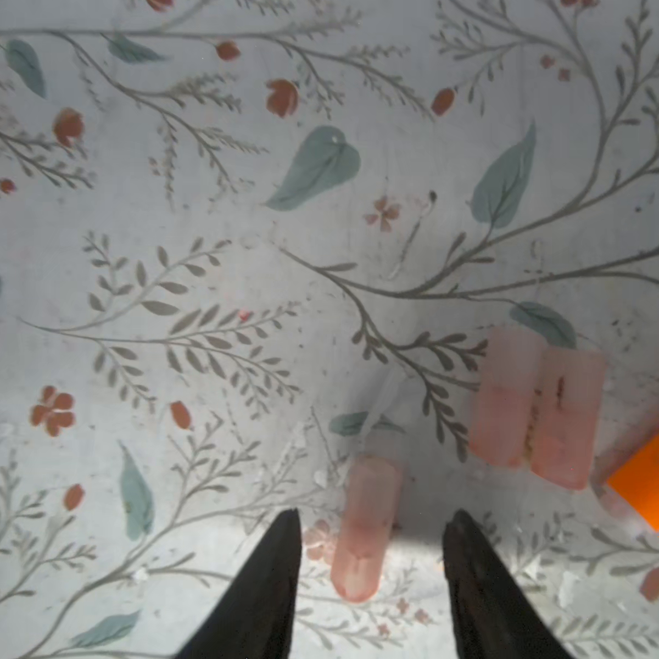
### gripper right or left of the pinkish translucent pen cap near x=505, y=440?
left

### Does pushing the gripper 0.03 m ahead make its fingertips undershoot the pinkish translucent pen cap near x=505, y=440? (yes/no)
no

